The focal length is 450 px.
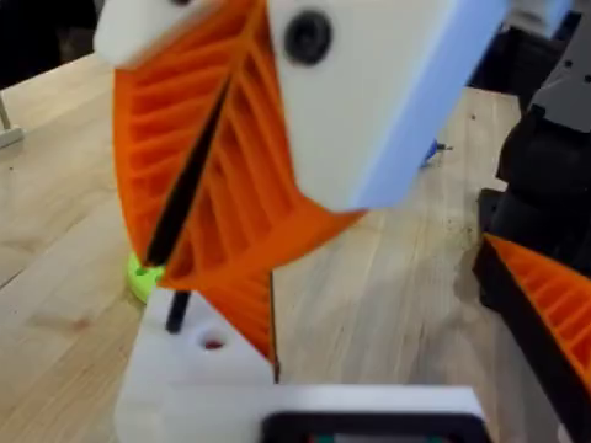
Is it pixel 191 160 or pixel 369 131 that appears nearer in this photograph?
pixel 369 131

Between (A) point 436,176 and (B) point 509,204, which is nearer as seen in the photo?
(B) point 509,204

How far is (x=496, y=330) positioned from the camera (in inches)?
15.08

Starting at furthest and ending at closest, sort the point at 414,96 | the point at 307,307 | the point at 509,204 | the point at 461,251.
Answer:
the point at 461,251 → the point at 509,204 → the point at 307,307 → the point at 414,96

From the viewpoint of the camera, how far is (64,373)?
30.4 centimetres

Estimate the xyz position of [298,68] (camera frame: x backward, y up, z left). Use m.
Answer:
(-0.105, 0.036, -0.001)

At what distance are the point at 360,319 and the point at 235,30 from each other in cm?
29.4

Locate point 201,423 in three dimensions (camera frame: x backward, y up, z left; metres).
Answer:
(-0.084, -0.038, 0.018)

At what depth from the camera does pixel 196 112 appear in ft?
0.43

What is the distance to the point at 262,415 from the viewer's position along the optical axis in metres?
0.08

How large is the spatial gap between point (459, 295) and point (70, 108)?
22.48 inches

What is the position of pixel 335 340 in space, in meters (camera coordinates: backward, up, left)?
(-0.355, -0.094, -0.031)

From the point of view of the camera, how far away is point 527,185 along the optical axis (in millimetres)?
392

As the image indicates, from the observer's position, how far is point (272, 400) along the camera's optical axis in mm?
83

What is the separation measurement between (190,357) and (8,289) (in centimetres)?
32.0

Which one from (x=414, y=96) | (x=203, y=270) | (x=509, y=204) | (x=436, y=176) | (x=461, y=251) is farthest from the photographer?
(x=436, y=176)

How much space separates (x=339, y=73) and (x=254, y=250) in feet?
0.17

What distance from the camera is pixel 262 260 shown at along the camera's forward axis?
0.12 metres

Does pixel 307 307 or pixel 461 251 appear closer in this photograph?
pixel 307 307

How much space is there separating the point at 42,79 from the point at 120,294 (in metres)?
0.52

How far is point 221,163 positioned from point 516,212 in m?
0.37

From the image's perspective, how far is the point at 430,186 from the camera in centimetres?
56.1

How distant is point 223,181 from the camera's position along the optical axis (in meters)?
0.13
